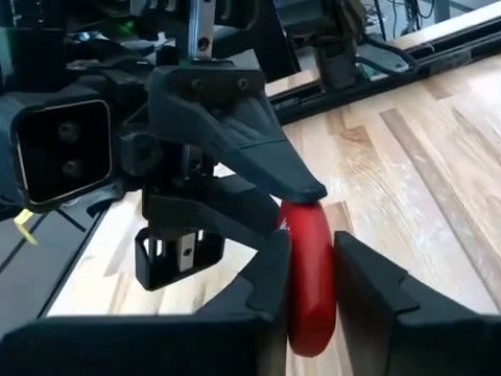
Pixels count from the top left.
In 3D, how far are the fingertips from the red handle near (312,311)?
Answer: ~2.5 cm
